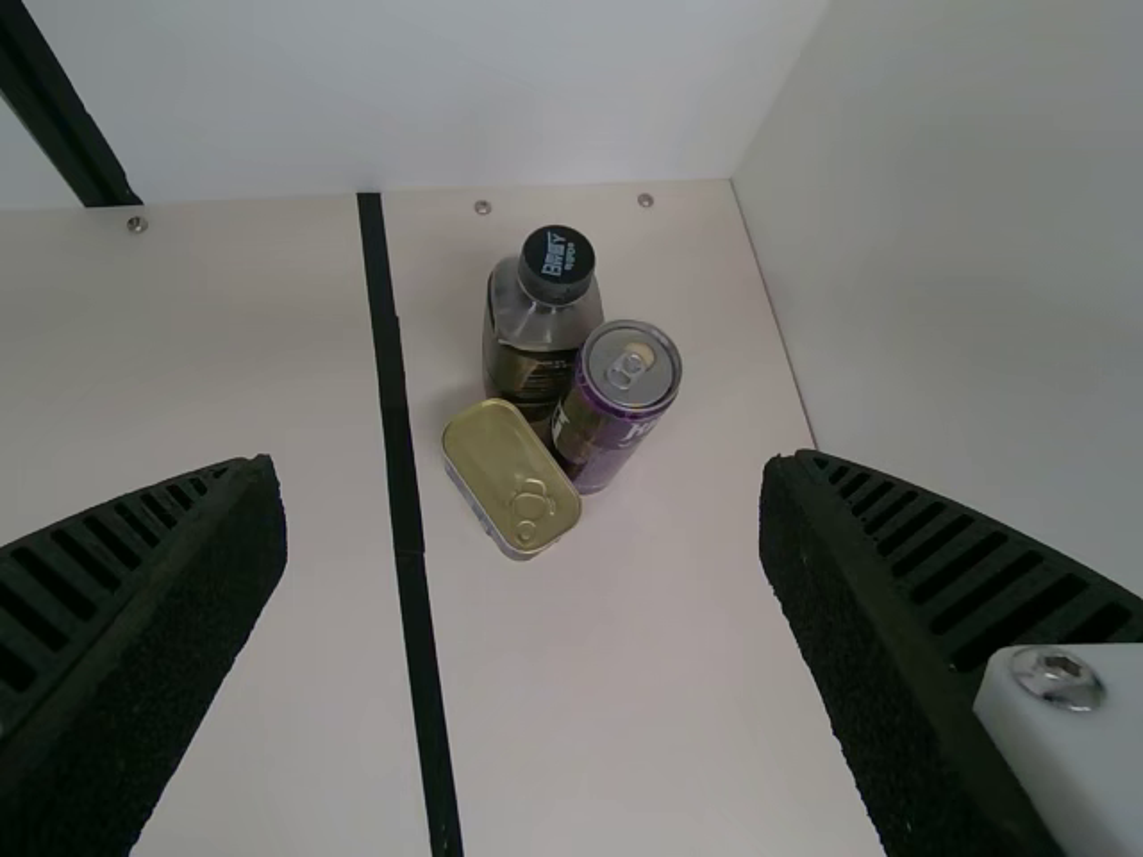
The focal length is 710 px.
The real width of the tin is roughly 5.9 centimetres.
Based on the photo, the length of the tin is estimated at 10.1 centimetres.
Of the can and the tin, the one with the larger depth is the tin.
